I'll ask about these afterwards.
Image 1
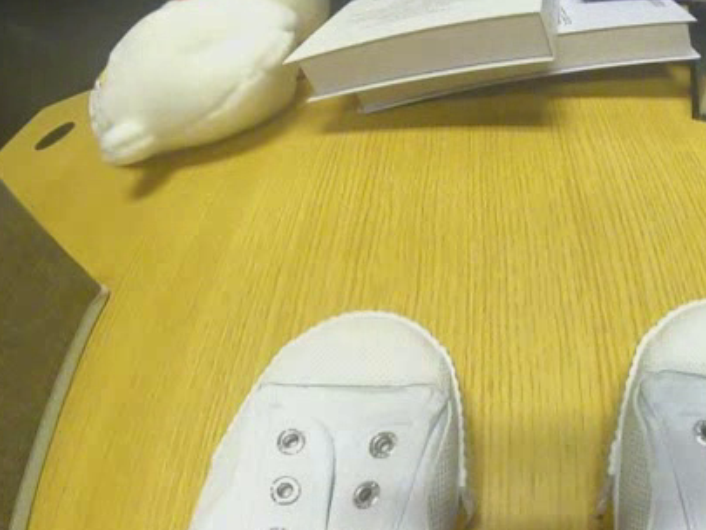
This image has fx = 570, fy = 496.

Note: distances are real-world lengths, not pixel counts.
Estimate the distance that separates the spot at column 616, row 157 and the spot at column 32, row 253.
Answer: 32.4cm
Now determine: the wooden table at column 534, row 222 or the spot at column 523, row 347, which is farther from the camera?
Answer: The wooden table at column 534, row 222
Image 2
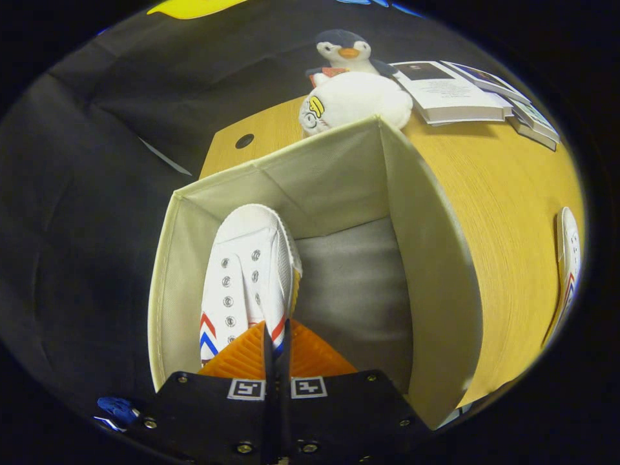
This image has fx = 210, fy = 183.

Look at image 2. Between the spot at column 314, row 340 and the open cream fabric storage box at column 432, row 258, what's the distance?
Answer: 9.1cm
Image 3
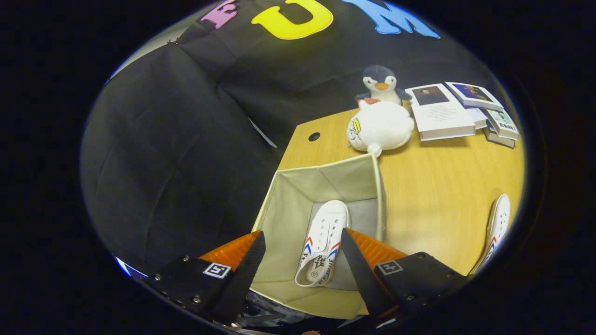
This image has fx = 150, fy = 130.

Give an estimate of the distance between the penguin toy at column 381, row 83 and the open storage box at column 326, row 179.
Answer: 34.8cm
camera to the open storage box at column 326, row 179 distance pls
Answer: 28.3cm
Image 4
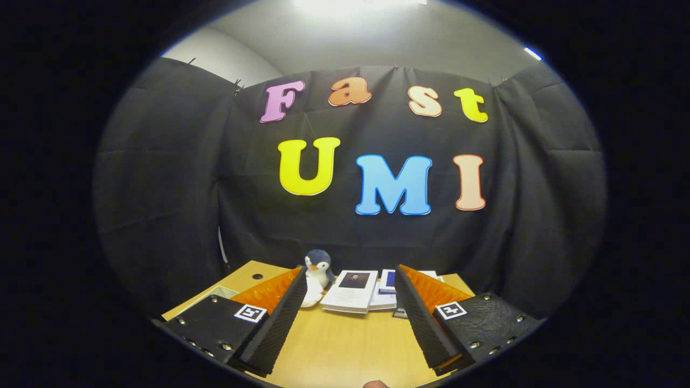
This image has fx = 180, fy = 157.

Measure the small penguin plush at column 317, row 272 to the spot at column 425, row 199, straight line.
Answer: 58.4cm
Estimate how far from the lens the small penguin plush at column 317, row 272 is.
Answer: 62.1cm
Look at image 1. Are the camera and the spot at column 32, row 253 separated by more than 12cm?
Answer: Yes
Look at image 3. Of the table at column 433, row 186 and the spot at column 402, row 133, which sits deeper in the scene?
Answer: The spot at column 402, row 133
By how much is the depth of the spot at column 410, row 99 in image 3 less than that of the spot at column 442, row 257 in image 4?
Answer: 42.8cm
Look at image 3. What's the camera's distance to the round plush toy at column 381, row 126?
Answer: 32.2cm
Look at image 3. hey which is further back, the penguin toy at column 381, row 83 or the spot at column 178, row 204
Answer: The spot at column 178, row 204
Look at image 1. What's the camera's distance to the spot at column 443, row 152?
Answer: 33.9cm
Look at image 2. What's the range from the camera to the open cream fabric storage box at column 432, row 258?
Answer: 11.7cm
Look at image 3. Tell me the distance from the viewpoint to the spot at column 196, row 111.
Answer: 62.2cm
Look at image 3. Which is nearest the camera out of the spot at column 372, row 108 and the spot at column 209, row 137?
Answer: The spot at column 372, row 108
